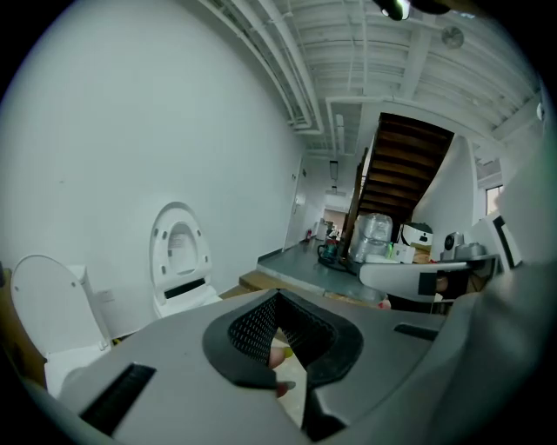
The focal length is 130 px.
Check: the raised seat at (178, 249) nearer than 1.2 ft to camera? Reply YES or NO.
NO
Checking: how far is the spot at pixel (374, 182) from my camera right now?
7.1 ft
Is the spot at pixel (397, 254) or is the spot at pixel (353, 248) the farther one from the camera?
the spot at pixel (353, 248)
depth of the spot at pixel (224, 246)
4.0 ft
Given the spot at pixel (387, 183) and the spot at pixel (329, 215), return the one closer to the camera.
the spot at pixel (387, 183)
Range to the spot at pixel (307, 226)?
12.8 ft
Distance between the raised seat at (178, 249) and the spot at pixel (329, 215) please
13.0 ft
